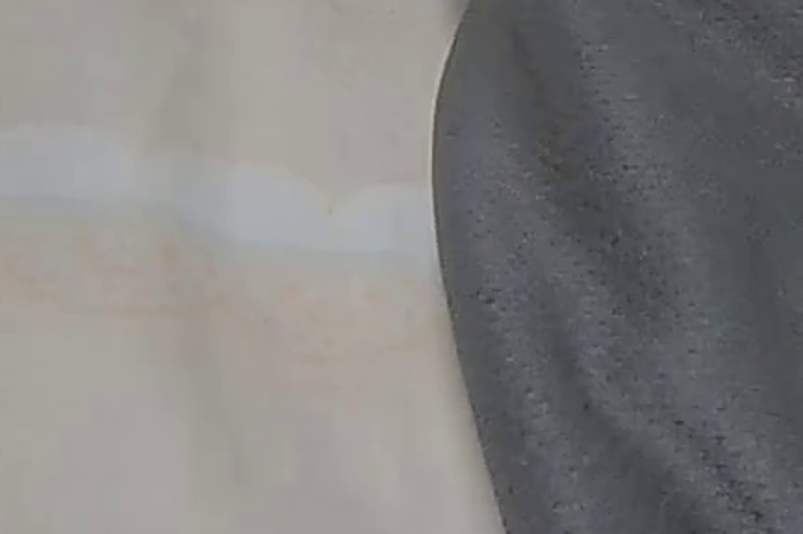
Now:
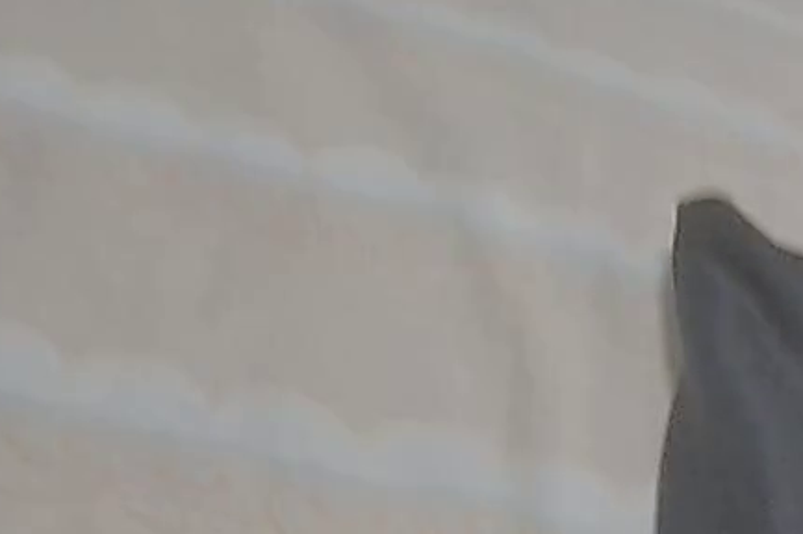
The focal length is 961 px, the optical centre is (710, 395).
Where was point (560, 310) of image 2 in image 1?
out of view
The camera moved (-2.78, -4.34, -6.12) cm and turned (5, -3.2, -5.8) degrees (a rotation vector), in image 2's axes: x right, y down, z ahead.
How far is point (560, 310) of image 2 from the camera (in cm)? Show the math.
Match in image 1: out of view, so can't triangulate
Depth by eye ≈ 22.3 cm
